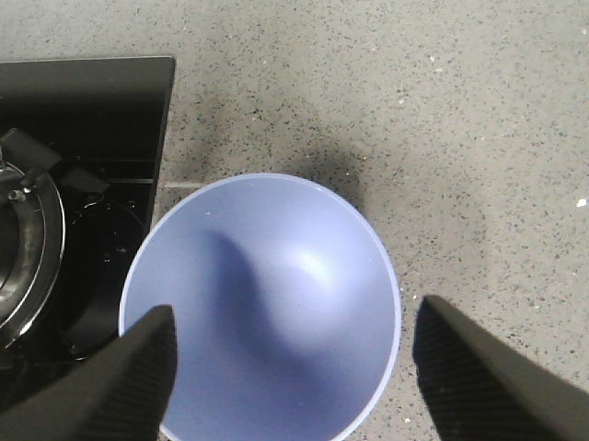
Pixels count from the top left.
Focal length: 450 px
what depth is pixel (x=259, y=415) at
[a] 172 mm
[b] 243 mm
[c] 344 mm
[b]
Could you estimate how far pixel (x=175, y=264) is from the camera?
[a] 279 mm
[b] 462 mm
[a]
How do pixel (x=479, y=339) and the light blue bowl at (x=262, y=304) compare, which is closer to the camera?
[a] pixel (x=479, y=339)
[b] the light blue bowl at (x=262, y=304)
[a]
Along the viewing direction, how far away is pixel (x=136, y=150)?
[a] 701 mm
[b] 1397 mm
[c] 177 mm
[d] 352 mm
[d]
What's nearer the camera in this picture, pixel (x=94, y=407) or pixel (x=5, y=169)?
[a] pixel (x=94, y=407)
[b] pixel (x=5, y=169)
[a]
Kindly provide the distance between pixel (x=136, y=150) and pixel (x=479, y=339).
[a] 149 mm
[b] 316 mm
[b]
